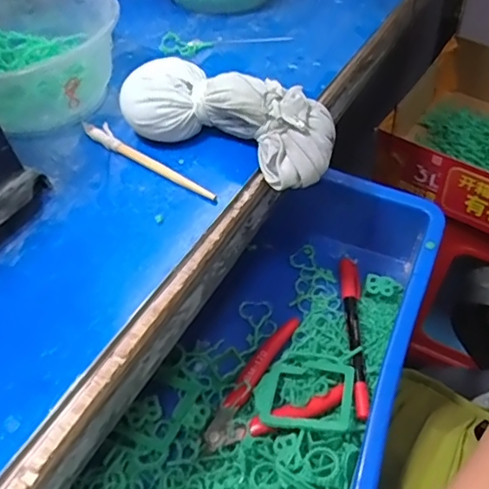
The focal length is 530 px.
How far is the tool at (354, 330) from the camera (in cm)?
41.8
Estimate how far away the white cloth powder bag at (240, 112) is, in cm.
33.9
